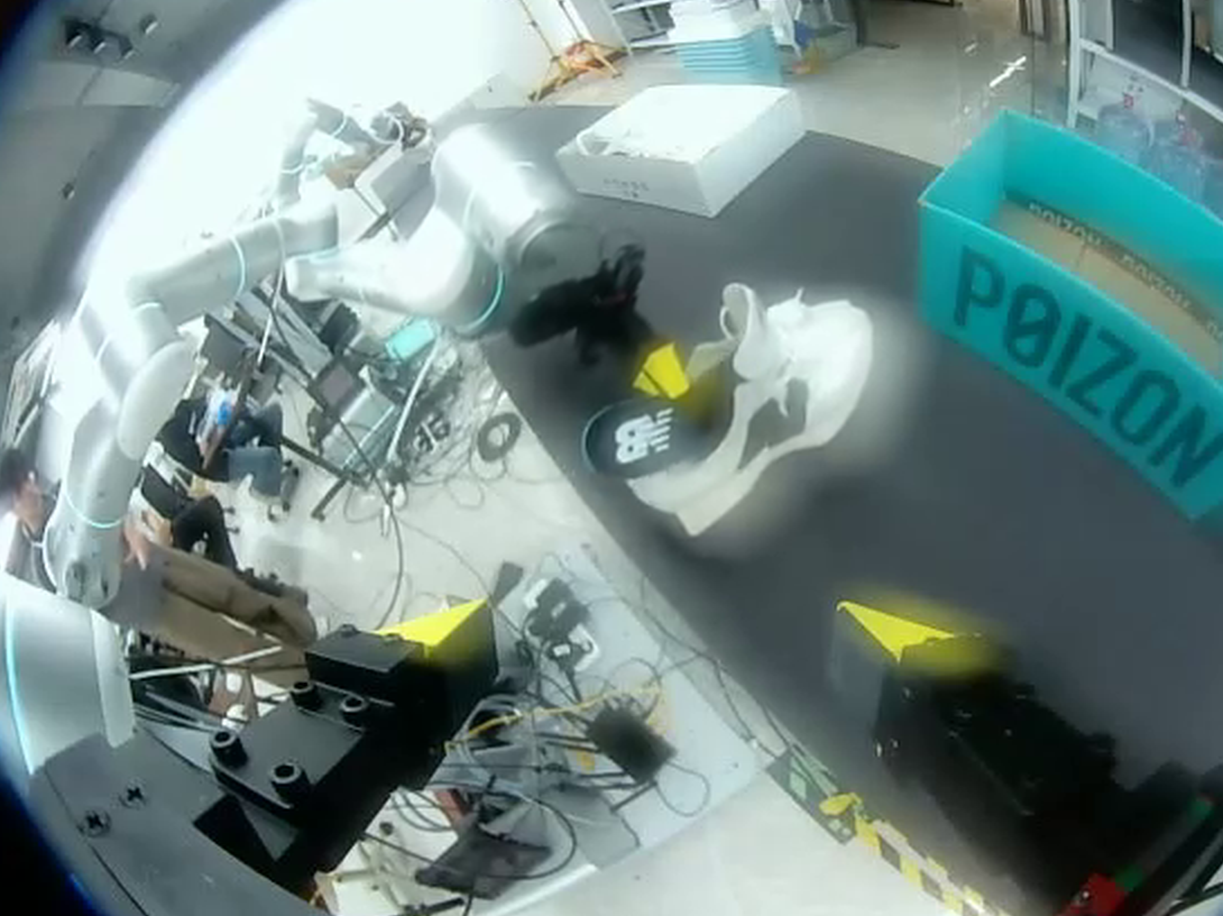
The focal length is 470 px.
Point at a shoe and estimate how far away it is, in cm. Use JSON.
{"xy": [797, 360], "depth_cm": 40.2}
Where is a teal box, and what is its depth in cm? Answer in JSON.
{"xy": [1026, 310], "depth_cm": 31.8}
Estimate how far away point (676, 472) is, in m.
0.39
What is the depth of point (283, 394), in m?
3.02
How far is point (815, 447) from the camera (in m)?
0.44
